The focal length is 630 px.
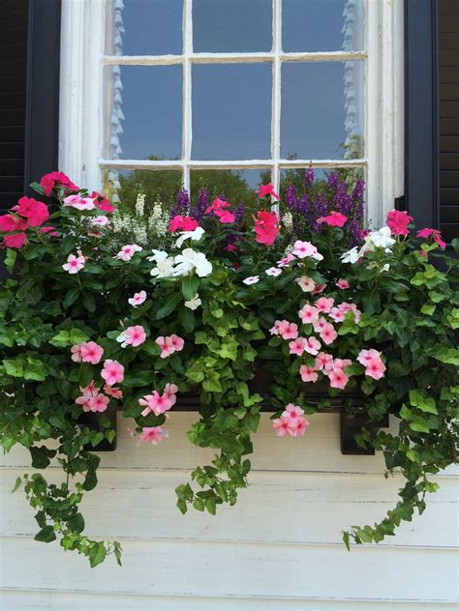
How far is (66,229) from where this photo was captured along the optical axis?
5.01ft

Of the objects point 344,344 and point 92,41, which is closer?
point 344,344

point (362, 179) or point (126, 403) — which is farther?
point (362, 179)

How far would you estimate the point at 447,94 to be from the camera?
1.69m

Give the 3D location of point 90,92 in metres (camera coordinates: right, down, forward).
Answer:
(-0.41, -0.63, 1.86)

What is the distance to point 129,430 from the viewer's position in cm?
148

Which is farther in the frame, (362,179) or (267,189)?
(362,179)

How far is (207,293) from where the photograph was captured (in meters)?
1.40

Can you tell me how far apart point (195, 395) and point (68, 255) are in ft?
1.47

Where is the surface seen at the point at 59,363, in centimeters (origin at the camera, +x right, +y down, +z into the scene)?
(-39, 13, 144)

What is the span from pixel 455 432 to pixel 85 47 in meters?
1.47

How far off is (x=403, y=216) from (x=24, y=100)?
1055mm

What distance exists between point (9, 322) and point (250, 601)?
96 cm

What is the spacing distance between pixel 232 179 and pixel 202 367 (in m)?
0.73

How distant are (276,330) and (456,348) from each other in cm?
42

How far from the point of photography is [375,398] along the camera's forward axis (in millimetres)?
1437

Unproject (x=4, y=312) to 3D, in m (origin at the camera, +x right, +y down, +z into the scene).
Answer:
(-0.52, 0.02, 1.45)

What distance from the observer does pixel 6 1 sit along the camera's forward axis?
1729 millimetres

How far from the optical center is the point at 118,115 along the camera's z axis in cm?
196

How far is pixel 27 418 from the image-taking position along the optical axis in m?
1.44

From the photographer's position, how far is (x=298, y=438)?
1672 millimetres
